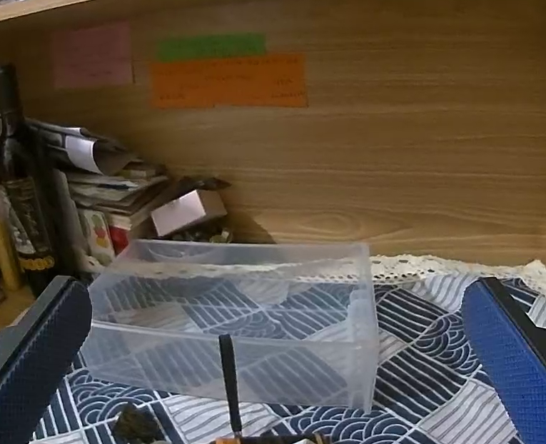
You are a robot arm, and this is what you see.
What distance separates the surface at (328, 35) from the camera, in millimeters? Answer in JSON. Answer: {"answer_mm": 466}
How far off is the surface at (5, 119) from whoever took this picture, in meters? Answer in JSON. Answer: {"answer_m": 0.427}
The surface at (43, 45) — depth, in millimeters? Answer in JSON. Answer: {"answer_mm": 569}
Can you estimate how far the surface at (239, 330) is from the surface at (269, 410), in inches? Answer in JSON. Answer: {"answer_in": 4.5}
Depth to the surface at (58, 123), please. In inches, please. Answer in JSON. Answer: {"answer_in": 24.2}
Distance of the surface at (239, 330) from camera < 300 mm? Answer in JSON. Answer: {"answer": false}
